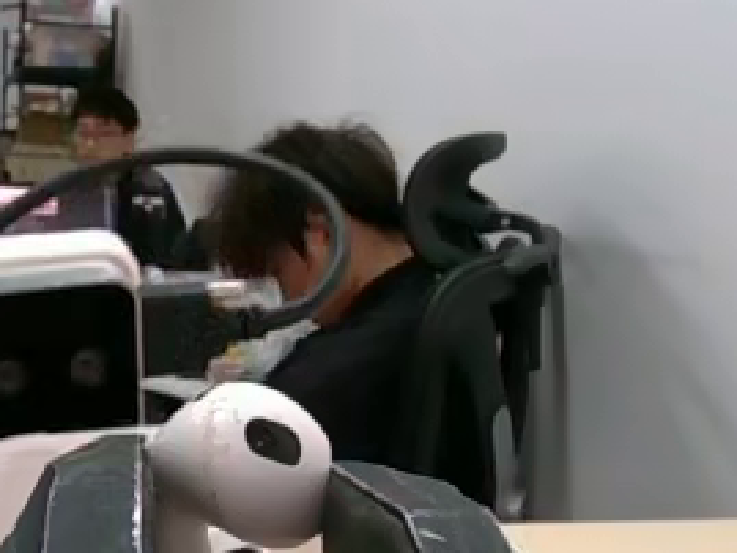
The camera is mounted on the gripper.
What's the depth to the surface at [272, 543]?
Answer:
0.100 m
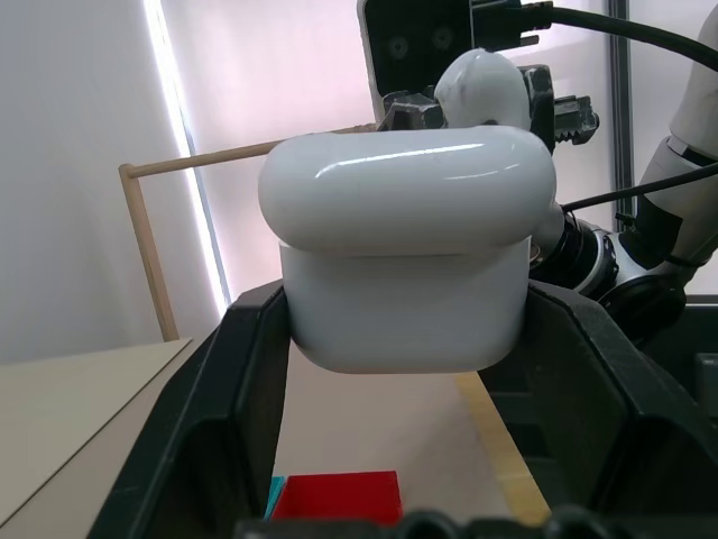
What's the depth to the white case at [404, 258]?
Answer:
0.086 m
